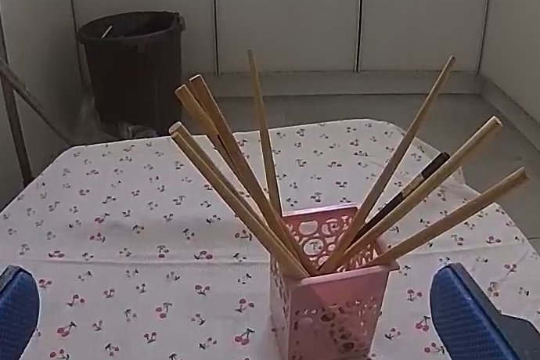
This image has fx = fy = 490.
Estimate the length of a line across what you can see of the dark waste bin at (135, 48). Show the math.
Actual size: about 21.8 cm
Edges: (89, 74), (181, 74)
Size in the image = 181 - 89 = 92 px
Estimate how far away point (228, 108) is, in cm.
137.0
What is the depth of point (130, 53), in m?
1.043
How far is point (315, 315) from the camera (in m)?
0.311
